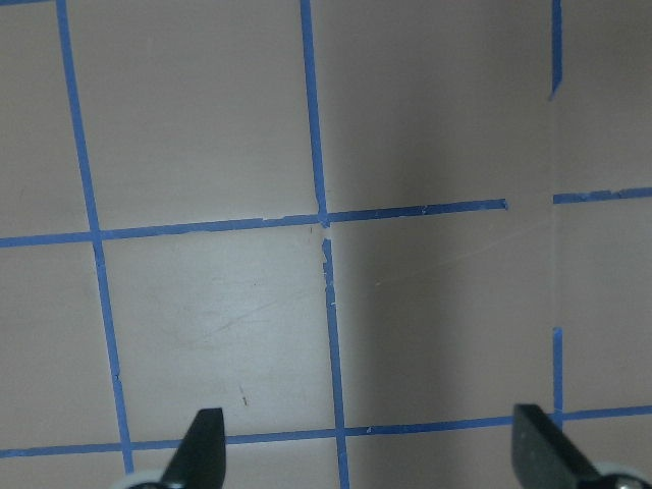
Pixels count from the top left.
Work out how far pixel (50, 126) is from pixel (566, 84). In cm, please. 52.1 centimeters
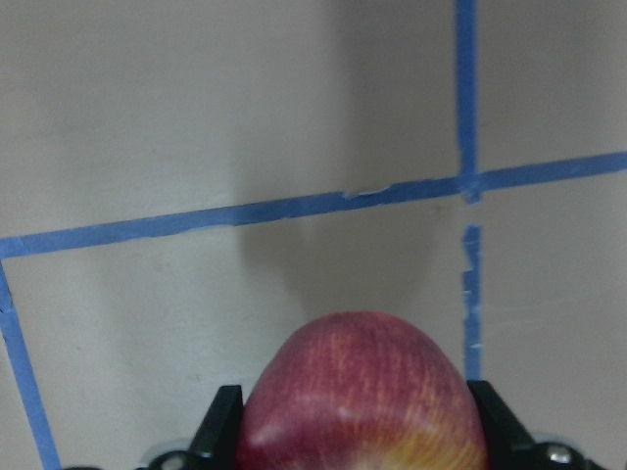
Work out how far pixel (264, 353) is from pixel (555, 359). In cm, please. 16.6 centimeters
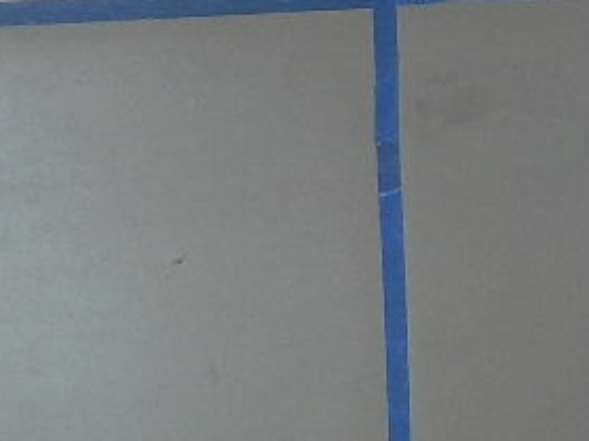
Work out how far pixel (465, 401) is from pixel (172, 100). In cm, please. 18.7 centimeters
